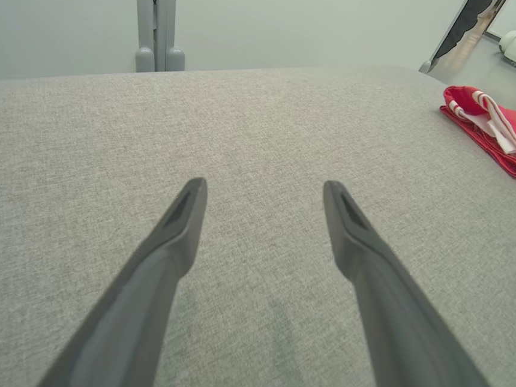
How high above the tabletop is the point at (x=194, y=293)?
0.0 cm.
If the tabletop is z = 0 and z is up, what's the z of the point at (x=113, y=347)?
8.0 cm.
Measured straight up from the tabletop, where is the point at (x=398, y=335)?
9.2 cm.
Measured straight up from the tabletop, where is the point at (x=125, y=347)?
7.9 cm.
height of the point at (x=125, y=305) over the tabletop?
7.9 cm.
